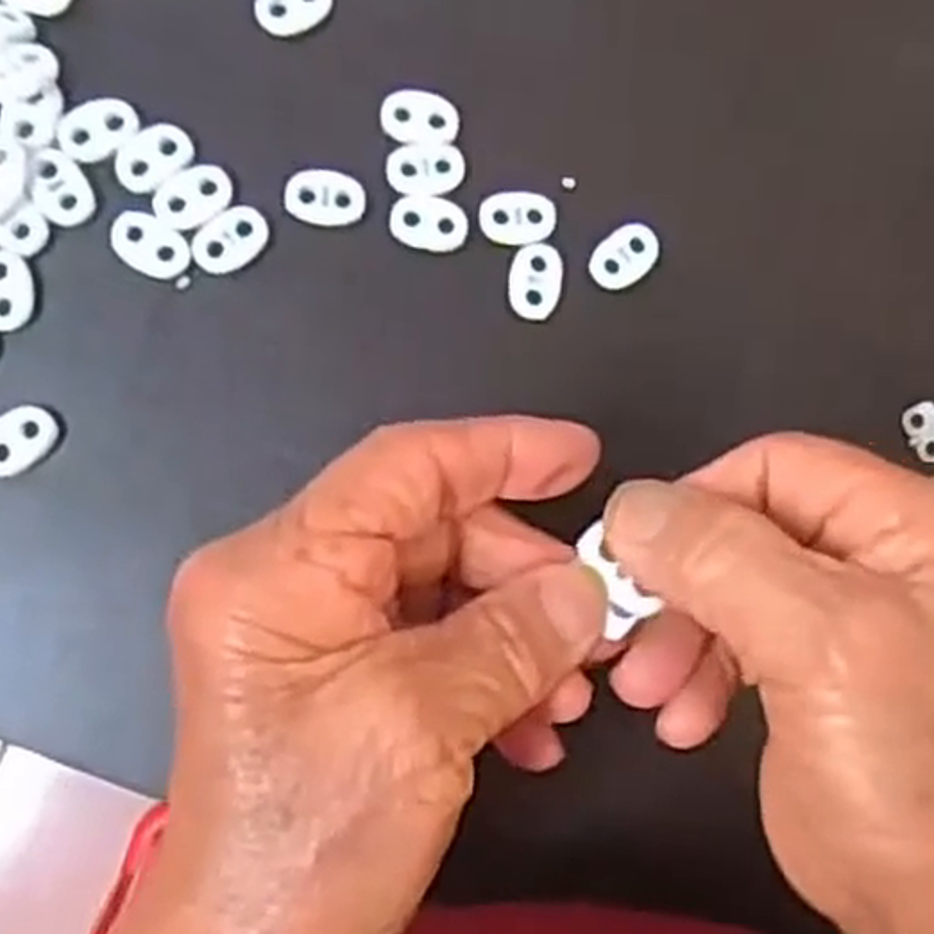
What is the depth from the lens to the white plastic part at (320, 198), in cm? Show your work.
Edge pixels: (283, 198), (366, 198)
Actual size parallel to the image plane: about 2.4 cm
Size in the image = 366 - 283 = 83 px
Focal length: about 1280 px
Depth = focal length * actual size / size in the image = 1280 * 2.4 / 83 = 37.0 cm
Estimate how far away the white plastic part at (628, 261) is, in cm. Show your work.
Edge pixels: (594, 282), (655, 232)
Actual size parallel to the image plane: about 2.4 cm
Size in the image = sqrt((655 - 594)^2 + (282 - 232)^2) = 79 px
Depth = focal length * actual size / size in the image = 1280 * 2.4 / 79 = 38.9 cm
